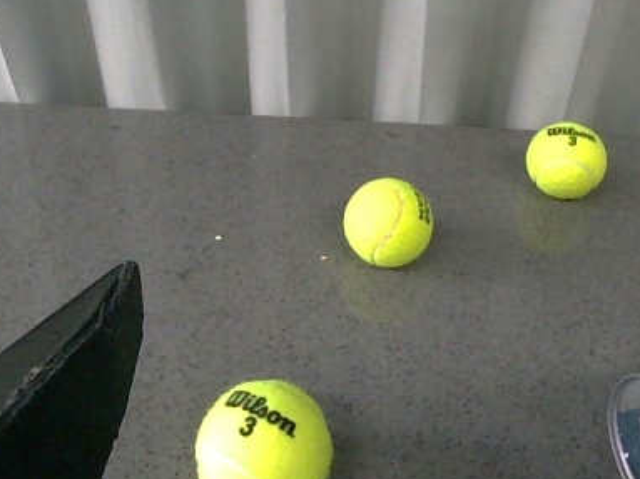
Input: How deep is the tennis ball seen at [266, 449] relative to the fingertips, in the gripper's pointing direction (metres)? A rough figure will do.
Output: 0.12 m
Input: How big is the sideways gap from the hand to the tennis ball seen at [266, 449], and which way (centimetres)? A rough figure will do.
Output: 5 cm to the left
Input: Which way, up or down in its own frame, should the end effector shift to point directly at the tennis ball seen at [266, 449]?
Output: down
